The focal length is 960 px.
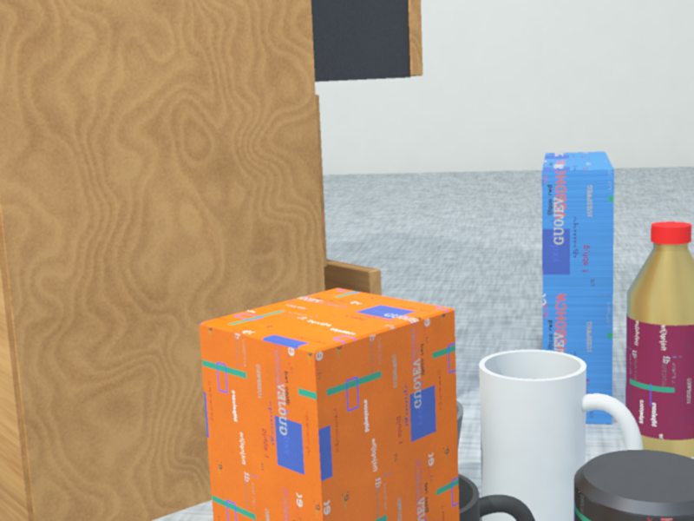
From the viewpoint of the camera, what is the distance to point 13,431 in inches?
24.59

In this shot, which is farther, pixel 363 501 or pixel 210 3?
pixel 210 3

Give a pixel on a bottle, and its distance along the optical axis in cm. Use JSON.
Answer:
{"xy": [663, 342], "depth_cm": 73.4}

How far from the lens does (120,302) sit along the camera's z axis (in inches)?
25.40

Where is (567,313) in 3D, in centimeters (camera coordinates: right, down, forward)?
(18.6, 4.5, 81.4)

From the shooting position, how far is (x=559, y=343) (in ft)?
2.69

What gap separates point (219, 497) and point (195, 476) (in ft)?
1.12

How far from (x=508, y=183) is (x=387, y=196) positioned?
0.38m

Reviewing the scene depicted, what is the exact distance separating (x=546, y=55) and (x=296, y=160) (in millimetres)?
2309

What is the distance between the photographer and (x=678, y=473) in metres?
0.43

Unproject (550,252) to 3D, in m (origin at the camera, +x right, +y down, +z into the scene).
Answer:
(0.170, -0.007, 0.807)

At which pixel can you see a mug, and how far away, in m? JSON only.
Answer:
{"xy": [539, 429], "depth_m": 0.593}

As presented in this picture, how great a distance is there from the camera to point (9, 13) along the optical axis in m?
0.58

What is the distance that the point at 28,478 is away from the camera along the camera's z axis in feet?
2.05

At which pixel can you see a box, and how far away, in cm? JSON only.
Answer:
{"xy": [579, 265], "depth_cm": 80.4}

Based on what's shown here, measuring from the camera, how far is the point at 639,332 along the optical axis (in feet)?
2.44

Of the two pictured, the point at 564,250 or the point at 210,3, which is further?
the point at 564,250

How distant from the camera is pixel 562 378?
0.59 metres

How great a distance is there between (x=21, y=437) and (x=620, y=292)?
90.3cm

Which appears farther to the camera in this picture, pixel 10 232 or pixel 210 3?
pixel 210 3
